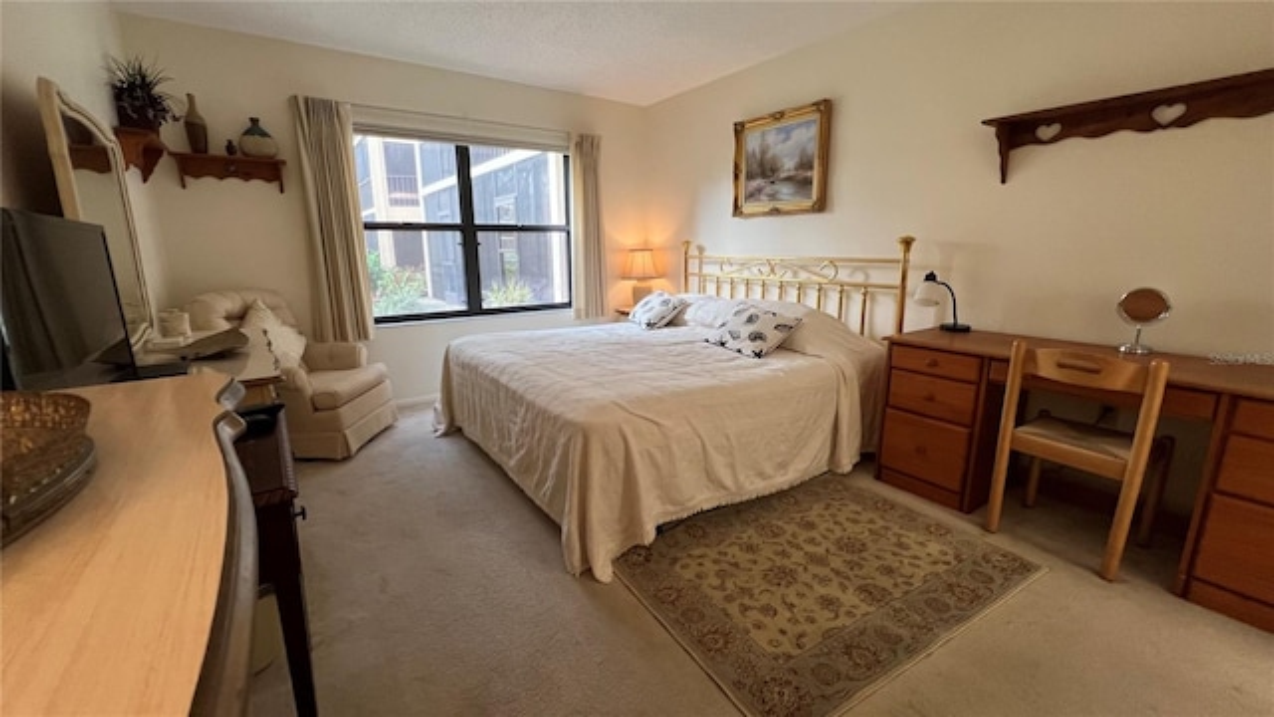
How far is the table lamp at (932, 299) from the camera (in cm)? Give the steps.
Edges: (922, 278), (970, 332)
Physical size ~ 37.1 cm
Size in pixels = sqrt((970 - 922)**2 + (332 - 278)**2) = 72 px
Focal length ~ 520 px
Depth = focal length * physical size / size in pixels = 520 * 37.1 / 72 = 267.9 cm
